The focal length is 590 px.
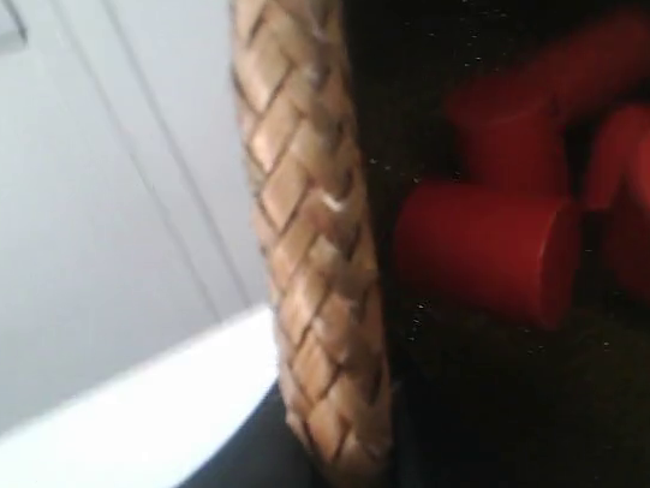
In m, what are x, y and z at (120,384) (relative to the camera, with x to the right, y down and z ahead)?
(-0.229, 0.157, 0.682)

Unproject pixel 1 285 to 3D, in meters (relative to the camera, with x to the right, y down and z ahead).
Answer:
(-0.385, 0.049, 0.726)

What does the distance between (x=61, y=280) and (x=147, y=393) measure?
0.196 meters

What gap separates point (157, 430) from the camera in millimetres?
595

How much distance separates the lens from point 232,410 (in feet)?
1.948

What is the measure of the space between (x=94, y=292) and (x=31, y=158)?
0.183 m

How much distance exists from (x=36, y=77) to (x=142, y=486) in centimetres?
43.4

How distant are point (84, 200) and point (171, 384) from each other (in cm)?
24.2

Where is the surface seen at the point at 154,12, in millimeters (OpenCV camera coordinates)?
(-185, -252, 645)

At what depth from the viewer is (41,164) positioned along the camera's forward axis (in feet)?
2.231

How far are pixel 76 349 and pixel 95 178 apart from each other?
0.233 m

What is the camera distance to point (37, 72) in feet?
2.121

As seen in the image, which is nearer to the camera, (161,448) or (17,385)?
(161,448)

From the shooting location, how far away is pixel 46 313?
75.5cm

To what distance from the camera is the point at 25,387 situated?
31.05 inches

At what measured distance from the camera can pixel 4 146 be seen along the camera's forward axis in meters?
0.664

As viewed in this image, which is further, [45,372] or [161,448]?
[45,372]

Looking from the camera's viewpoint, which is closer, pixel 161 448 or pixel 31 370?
pixel 161 448

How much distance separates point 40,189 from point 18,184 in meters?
0.022

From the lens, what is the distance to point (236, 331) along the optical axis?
717 millimetres

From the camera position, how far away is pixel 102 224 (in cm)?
72.9
